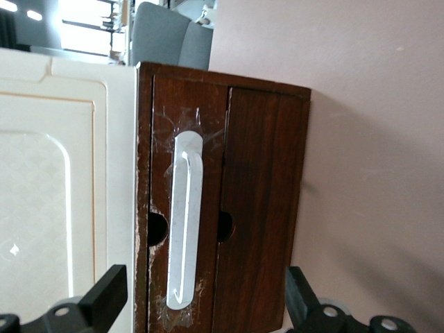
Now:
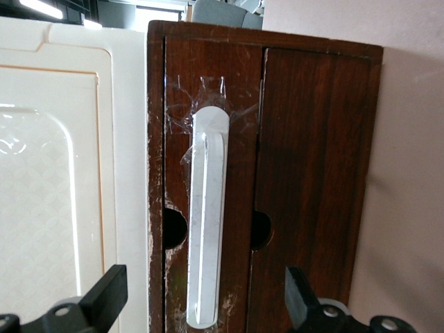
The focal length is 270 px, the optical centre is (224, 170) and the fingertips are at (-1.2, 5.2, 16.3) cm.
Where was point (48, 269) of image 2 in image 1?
[42, 272]
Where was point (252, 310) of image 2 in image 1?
[219, 290]
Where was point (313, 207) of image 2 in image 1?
[263, 207]
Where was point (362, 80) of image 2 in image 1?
[297, 112]
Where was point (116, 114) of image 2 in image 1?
[109, 136]
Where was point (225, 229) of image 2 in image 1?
[199, 226]
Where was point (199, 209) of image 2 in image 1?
[180, 212]
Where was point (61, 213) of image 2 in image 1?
[56, 221]
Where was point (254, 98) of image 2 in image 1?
[221, 124]
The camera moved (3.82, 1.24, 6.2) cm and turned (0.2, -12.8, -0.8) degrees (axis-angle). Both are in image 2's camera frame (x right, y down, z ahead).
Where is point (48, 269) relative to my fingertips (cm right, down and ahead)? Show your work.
Match in image 1: (42, 272)
Lens distortion: small
With the camera's turn undone = (42, 272) rotated by (-0.2, 12.8, 0.8) degrees = (118, 260)
Shift in x = 118 - 48 = 70 px
Pixels from centre = 118 - 224 = -106 px
Depth = (focal length × move right - pixels from centre × move ahead) / shift = (270 × 3.82 - (-106) × 6.2) / 70 = (1031.4 - (-657.2)) / 70 = 1688.6 / 70 = 24.1 cm
Right of the camera = (x - centre x) × depth / focal length = (48 - 224) × 24.1 / 270 = -15.7 cm
Down from the camera = (y - centre y) × depth / focal length = (269 - 170) × 24.1 / 270 = 8.8 cm
Offset = (right, down, depth) - fingertips = (-15.7, 8.8, 24.1) - (-1.2, 5.2, 16.3) = (-14.5, 3.6, 7.8) cm
Would closing now pinch that exact spot? no
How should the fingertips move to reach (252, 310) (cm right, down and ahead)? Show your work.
Match in image 1: (219, 290)
Lens distortion: small
With the camera's turn undone = (219, 290) rotated by (-0.2, 12.8, 0.8) degrees = (278, 294)
Shift in x = 278 - 252 = 26 px
Pixels from centre = 278 - 224 = 54 px
Depth = (focal length × move right - pixels from centre × move ahead) / shift = (270 × 3.82 - 54 × 6.2) / 26 = (1031.4 - 334.8) / 26 = 696.6 / 26 = 26.8 cm
Right of the camera = (x - centre x) × depth / focal length = (252 - 224) × 26.8 / 270 = 2.8 cm
Down from the camera = (y - centre y) × depth / focal length = (310 - 170) × 26.8 / 270 = 13.9 cm
Offset = (right, down, depth) - fingertips = (2.8, 13.9, 26.8) - (-1.2, 5.2, 16.3) = (4.0, 8.7, 10.5) cm
Would closing now pinch that exact spot? no
